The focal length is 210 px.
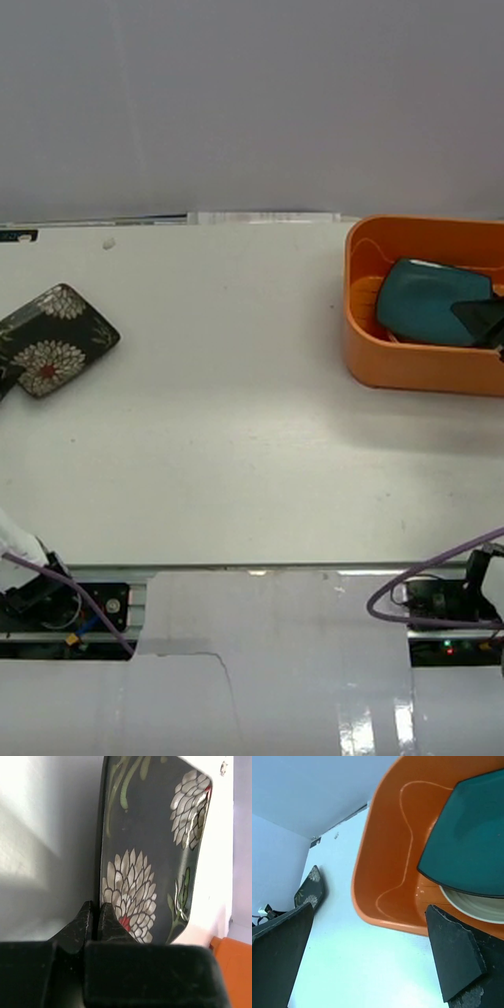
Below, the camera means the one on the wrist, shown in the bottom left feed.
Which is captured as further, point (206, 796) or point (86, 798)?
point (206, 796)

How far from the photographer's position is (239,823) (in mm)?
555

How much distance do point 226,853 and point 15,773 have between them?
52.5 centimetres

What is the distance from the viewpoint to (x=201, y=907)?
464 mm

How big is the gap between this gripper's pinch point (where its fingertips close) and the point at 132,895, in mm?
40

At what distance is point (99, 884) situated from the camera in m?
0.140

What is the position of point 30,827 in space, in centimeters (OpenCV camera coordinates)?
(-5.3, -3.1, 11.0)

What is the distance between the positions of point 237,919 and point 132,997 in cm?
114.8

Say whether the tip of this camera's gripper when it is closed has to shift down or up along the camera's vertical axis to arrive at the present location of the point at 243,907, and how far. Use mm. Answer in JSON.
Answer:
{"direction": "down", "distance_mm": 90}

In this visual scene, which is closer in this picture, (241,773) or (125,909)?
(125,909)

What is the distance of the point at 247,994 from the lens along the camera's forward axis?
1.768 feet

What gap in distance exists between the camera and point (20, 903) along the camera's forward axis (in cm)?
11.4

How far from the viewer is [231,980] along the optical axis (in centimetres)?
57.2

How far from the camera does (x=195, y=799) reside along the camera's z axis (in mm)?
204

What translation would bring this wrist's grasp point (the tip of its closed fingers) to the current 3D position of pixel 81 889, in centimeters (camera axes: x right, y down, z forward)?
(-1.4, -1.3, 0.5)

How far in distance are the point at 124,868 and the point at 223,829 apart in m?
0.359

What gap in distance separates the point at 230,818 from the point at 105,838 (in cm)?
42.5

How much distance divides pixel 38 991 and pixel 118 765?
0.135 meters

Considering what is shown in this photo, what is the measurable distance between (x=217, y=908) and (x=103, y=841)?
56.4 cm

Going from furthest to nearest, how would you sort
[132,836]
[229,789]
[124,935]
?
[229,789], [132,836], [124,935]

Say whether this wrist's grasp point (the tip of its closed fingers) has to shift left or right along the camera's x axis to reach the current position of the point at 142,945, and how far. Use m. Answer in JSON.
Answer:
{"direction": "right", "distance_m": 0.022}

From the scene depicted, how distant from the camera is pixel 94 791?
143mm

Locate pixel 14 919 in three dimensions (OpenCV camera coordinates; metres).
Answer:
(-0.065, 0.022, 0.114)

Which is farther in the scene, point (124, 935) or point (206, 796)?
point (206, 796)

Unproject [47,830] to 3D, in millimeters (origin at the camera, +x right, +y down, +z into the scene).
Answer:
(-47, -31, 120)

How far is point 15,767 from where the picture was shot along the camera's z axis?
9.7 cm

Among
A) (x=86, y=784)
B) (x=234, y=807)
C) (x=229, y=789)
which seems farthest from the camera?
(x=234, y=807)
